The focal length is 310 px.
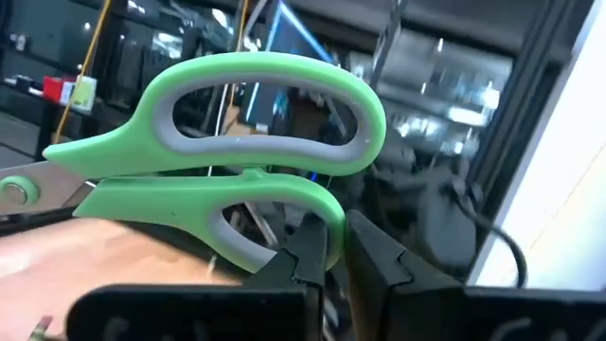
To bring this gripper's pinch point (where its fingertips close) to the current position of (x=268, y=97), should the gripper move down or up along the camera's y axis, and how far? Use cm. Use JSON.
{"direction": "up", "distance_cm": 24.9}

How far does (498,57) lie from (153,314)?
372.5 centimetres

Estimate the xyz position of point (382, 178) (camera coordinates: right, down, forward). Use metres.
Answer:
(0.072, 0.004, 0.289)

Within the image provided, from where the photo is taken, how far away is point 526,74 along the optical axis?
1.812 feet

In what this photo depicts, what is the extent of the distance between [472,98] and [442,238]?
337.1 cm

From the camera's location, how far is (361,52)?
3.028 meters

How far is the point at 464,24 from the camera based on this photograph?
113.29 inches

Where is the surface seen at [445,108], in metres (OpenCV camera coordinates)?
(1.434, -0.675, 3.131)

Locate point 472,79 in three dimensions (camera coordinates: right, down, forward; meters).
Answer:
(1.683, -0.958, 3.062)

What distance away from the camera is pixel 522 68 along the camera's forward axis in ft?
1.826

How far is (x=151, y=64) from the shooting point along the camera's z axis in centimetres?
363.3

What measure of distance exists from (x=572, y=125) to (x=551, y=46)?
1228mm

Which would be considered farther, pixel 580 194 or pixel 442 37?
pixel 442 37

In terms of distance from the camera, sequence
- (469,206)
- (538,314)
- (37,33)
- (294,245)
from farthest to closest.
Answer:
(37,33)
(469,206)
(294,245)
(538,314)

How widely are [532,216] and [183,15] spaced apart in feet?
12.504

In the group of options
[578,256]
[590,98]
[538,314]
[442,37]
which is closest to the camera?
[538,314]

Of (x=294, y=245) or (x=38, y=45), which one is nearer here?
(x=294, y=245)

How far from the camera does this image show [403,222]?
0.829ft

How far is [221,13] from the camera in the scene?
338.7 centimetres

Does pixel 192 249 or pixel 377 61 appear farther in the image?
pixel 377 61

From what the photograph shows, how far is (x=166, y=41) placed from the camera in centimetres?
357.5

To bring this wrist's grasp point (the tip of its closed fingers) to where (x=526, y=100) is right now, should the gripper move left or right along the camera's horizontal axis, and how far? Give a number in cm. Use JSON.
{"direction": "right", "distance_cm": 39.7}

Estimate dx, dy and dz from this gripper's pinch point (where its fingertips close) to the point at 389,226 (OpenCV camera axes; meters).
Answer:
(0.062, 0.026, 0.152)

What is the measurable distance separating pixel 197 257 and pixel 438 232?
0.571m

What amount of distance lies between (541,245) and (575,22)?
4.515 ft

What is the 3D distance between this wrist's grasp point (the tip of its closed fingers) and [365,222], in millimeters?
18

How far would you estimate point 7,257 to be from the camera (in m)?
0.492
